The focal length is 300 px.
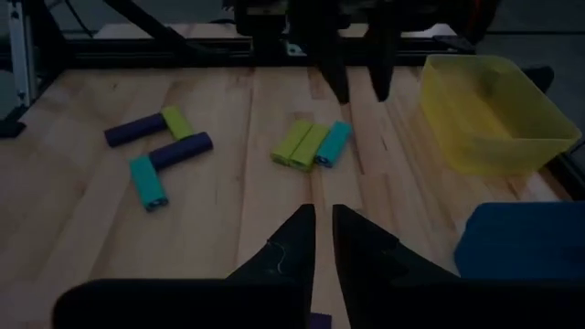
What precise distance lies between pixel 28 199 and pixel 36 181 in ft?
0.092

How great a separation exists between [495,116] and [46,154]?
632 mm

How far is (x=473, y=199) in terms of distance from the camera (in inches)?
13.48

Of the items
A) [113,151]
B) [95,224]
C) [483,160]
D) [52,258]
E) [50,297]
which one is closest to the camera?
[50,297]

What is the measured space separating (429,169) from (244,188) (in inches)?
9.07

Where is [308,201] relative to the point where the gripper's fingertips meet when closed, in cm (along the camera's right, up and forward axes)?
(0.5, -2.2, 23.0)

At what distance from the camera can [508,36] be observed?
244.2 cm

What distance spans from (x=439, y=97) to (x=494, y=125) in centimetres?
11.0

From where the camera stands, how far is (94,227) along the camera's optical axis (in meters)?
0.313

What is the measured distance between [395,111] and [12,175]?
515mm

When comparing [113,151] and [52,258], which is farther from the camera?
[113,151]

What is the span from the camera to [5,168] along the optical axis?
0.366 m

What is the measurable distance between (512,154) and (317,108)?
0.255 metres

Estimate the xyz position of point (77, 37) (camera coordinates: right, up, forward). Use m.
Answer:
(-0.436, 0.258, 0.588)

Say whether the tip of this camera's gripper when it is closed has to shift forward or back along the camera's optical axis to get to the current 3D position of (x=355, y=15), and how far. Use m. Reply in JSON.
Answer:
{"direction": "forward", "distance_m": 0.145}

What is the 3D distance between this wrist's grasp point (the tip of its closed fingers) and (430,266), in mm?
50

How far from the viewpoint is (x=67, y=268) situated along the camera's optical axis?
0.283 m

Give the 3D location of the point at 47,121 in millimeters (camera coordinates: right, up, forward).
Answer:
(-359, 65, 427)

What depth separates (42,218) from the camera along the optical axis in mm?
319

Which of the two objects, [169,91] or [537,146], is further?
[169,91]

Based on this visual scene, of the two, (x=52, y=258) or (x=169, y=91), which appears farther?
(x=169, y=91)

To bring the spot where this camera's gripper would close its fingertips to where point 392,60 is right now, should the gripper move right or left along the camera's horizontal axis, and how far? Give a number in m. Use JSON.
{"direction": "right", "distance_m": 0.069}

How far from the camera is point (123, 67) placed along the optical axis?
20.54 inches

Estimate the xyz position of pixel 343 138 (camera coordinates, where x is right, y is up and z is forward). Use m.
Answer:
(0.063, 0.036, 0.389)

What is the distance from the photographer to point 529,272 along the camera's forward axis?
0.934 ft

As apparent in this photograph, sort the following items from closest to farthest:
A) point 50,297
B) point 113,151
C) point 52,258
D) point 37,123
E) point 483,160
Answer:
point 50,297, point 52,258, point 483,160, point 113,151, point 37,123

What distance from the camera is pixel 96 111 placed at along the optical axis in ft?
1.452
